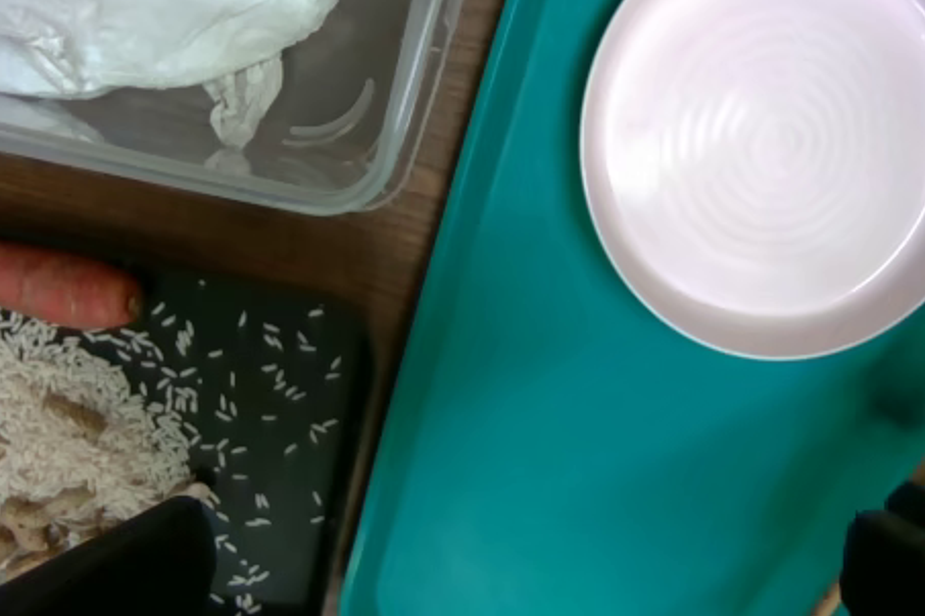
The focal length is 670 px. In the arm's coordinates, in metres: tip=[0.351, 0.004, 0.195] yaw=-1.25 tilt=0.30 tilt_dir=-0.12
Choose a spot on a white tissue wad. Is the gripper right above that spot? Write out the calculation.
White tissue wad: at (86, 13)
Going straight down, the gripper lands at: (469, 295)
Error right in the picture ≈ -0.127 m
Error up in the picture ≈ 0.103 m
Picture right, in the arm's axes = (cos(yaw), sin(yaw)) = (cos(-1.25), sin(-1.25)) = (0.315, -0.949)
Picture up, in the arm's axes = (-sin(yaw), cos(yaw)) = (0.949, 0.315)
Move = error right × picture right + error up × picture up = -0.127 × (0.315, -0.949) + 0.103 × (0.949, 0.315) = (0.058, 0.153) m
New position = tip + move = (0.351, 0.004) + (0.058, 0.153) = (0.409, 0.157) m
Length of the move = √(0.058² + 0.153²) = 0.164 m
Lined up (within 0.02 m)? 0.164 ≥ 0.02, so no
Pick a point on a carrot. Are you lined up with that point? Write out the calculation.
Carrot: at (54, 286)
Going straight down, the gripper lands at: (469, 295)
Error right in the picture ≈ -0.155 m
Error up in the picture ≈ 0.010 m
Picture right, in the arm's axes = (cos(yaw), sin(yaw)) = (cos(-1.25), sin(-1.25)) = (0.315, -0.949)
Picture up, in the arm's axes = (-sin(yaw), cos(yaw)) = (0.949, 0.315)
Move = error right × picture right + error up × picture up = -0.155 × (0.315, -0.949) + 0.010 × (0.949, 0.315) = (-0.039, 0.150) m
New position = tip + move = (0.351, 0.004) + (-0.039, 0.150) = (0.312, 0.154) m
Length of the move = √((-0.039)² + 0.150²) = 0.155 m
Lined up (within 0.02 m)? 0.155 ≥ 0.02, so no
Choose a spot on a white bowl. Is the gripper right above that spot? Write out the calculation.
White bowl: at (799, 96)
Going straight down, the gripper lands at: (469, 295)
Error right in the picture ≈ 0.143 m
Error up in the picture ≈ 0.086 m
Picture right, in the arm's axes = (cos(yaw), sin(yaw)) = (cos(-1.25), sin(-1.25)) = (0.315, -0.949)
Picture up, in the arm's axes = (-sin(yaw), cos(yaw)) = (0.949, 0.315)
Move = error right × picture right + error up × picture up = 0.143 × (0.315, -0.949) + 0.086 × (0.949, 0.315) = (0.127, -0.109) m
New position = tip + move = (0.351, 0.004) + (0.127, -0.109) = (0.478, -0.105) m
Length of the move = √(0.127² + (-0.109)²) = 0.167 m
Lined up (within 0.02 m)? 0.167 ≥ 0.02, so no
